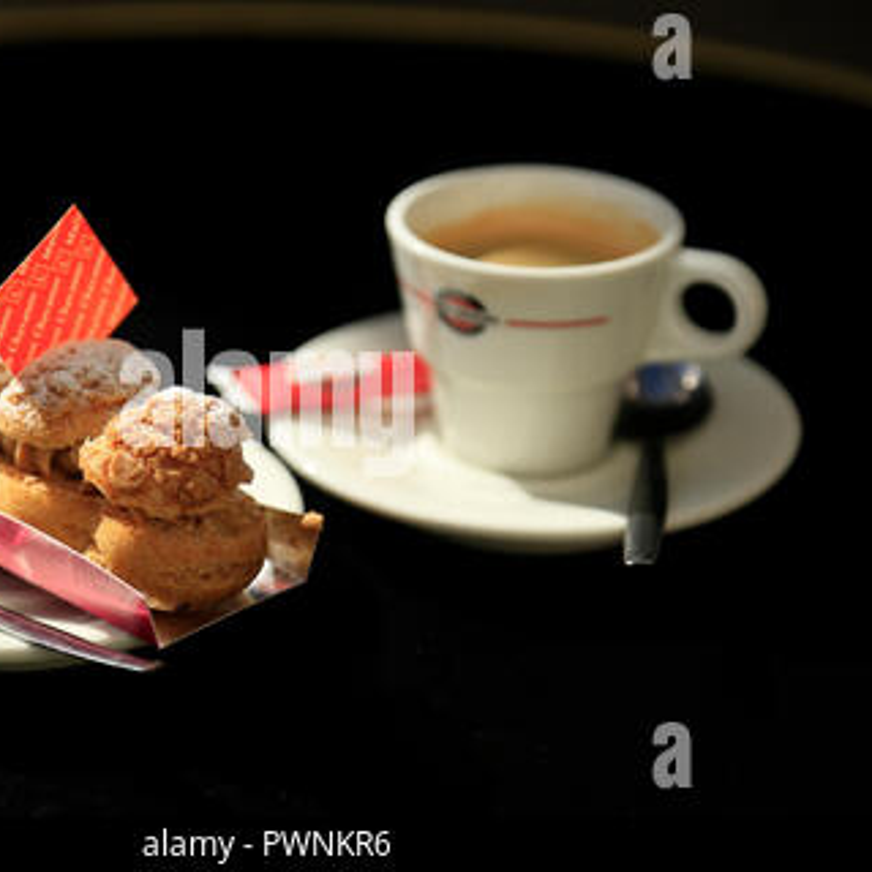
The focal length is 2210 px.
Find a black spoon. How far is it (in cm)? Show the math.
Position in the image: (649, 426)
Opposite edges: (636, 565), (671, 363)
Span in the image = √((671 − 636)² + (565 − 363)²) = 205 px
Actual span ≈ 5.1 cm
Depth = focal length × actual span ÷ span in the image = 2210 × 5.1 ÷ 205 = 55.0 cm
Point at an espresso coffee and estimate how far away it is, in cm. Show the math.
Position in the image: (543, 235)
Opposite edges: (423, 235), (658, 235)
Span in the image = 658 − 423 = 235 px
Actual span ≈ 5.9 cm
Depth = focal length × actual span ÷ span in the image = 2210 × 5.9 ÷ 235 = 55.5 cm
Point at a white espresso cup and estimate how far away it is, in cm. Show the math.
Position in the image: (551, 317)
Opposite edges: (407, 325), (764, 298)
Span in the image = √((764 − 407)² + (325 − 298)²) = 358 px
Actual span ≈ 8.6 cm
Depth = focal length × actual span ÷ span in the image = 2210 × 8.6 ÷ 358 = 53.1 cm
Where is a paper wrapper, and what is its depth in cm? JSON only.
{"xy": [36, 546], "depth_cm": 46.4}
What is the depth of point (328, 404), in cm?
55.4
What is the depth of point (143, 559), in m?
0.459
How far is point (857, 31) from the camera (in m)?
0.688
